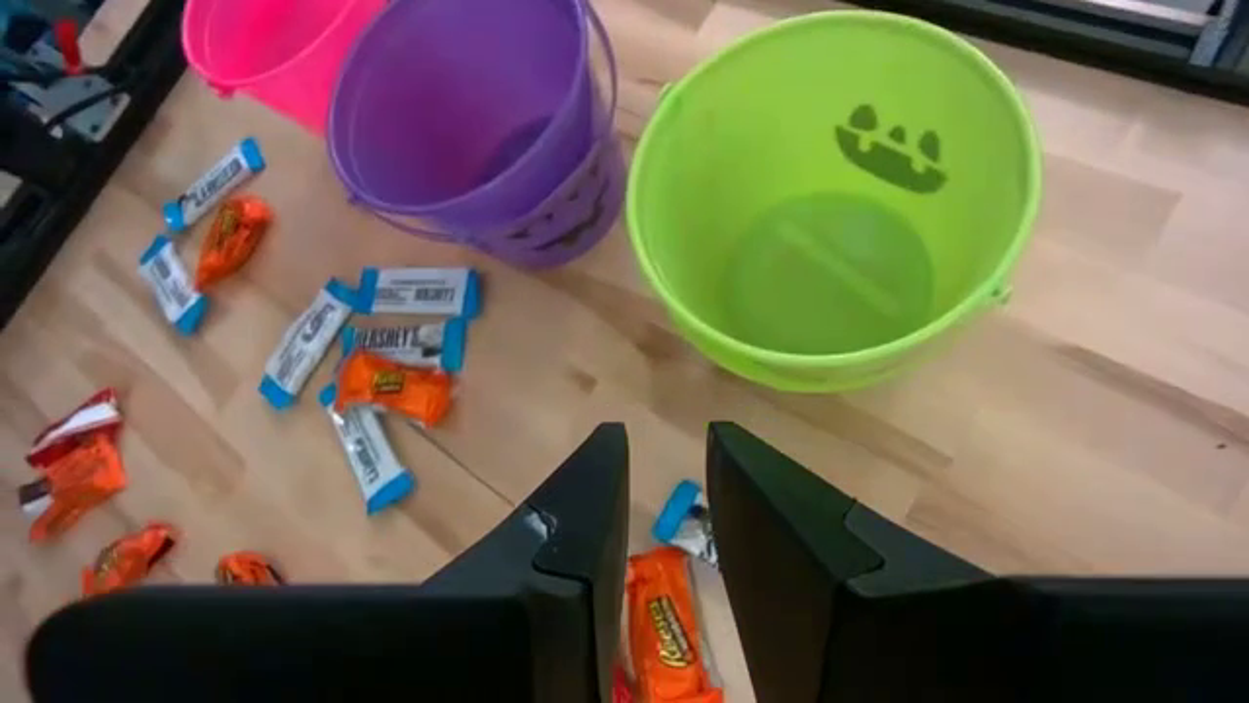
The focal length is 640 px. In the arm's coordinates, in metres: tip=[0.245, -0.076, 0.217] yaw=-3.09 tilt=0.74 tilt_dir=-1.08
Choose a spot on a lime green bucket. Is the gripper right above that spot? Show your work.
Lime green bucket: at (836, 192)
Where the gripper would land: (809, 516)
Gap right in the picture ~ 0.029 m
Gap up in the picture ~ 0.169 m
Picture right, in the arm's axes = (cos(yaw), sin(yaw)) = (cos(-3.09), sin(-3.09)) = (-0.999, -0.052)
Picture up, in the arm's axes = (-sin(yaw), cos(yaw)) = (0.052, -0.999)
Move = gap right * picture right + gap up * picture up = 0.029 * (-0.999, -0.052) + 0.169 * (0.052, -0.999) = (-0.020, -0.170) m
Target = tip + move = (0.245, -0.076) + (-0.020, -0.170) = (0.225, -0.246) m
Length of the move = sqrt((-0.020)**2 + (-0.170)**2) = 0.171 m
Lined up (within 0.02 m)? 0.171 >= 0.02, so no
